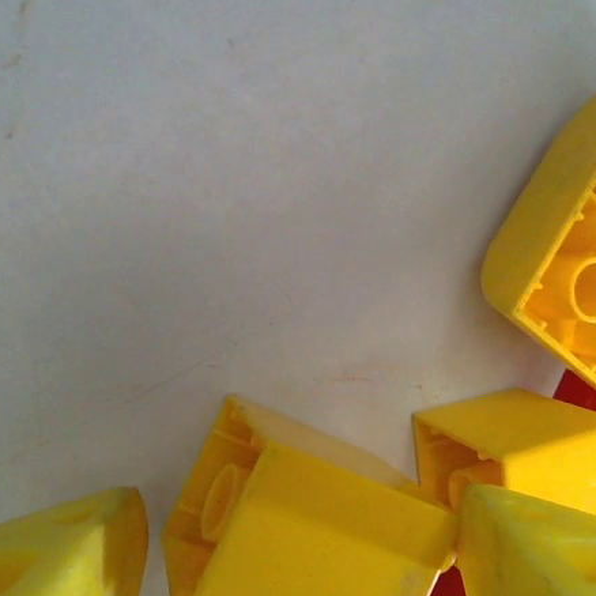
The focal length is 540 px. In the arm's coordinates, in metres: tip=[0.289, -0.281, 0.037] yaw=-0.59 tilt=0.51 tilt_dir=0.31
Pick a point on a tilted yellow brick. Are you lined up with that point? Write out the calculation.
Tilted yellow brick: at (305, 547)
Spot straight below the gripper: (300, 514)
Error right in the picture ≈ -0.004 m
Error up in the picture ≈ 0.000 m
Picture right, in the arm's axes = (cos(yaw), sin(yaw)) = (cos(-0.59), sin(-0.59)) = (0.831, -0.556)
Picture up, in the arm's axes = (-sin(yaw), cos(yaw)) = (0.556, 0.831)
Move = error right * picture right + error up * picture up = -0.004 * (0.831, -0.556) + 0.000 * (0.556, 0.831) = (-0.003, 0.002) m
Goal = tip + move = (0.289, -0.281) + (-0.003, 0.002) = (0.286, -0.279) m
Distance to move = sqrt((-0.003)^2 + 0.002^2) = 0.004 m
Lined up (within 0.02 m)? 0.004 < 0.02, so yes
